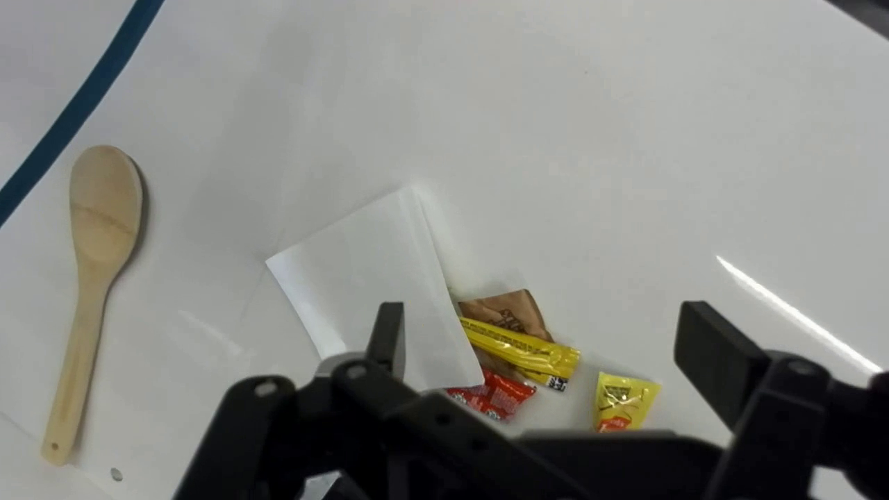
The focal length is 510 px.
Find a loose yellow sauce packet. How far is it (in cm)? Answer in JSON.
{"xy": [623, 401], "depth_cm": 29.4}
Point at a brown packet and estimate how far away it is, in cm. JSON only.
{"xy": [510, 310], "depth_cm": 29.6}
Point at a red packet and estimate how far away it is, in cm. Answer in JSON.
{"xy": [499, 393], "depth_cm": 30.9}
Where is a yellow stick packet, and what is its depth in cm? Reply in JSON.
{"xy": [523, 347], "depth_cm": 29.4}
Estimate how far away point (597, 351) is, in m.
0.300
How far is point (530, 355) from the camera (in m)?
0.294
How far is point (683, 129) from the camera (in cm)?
25.8
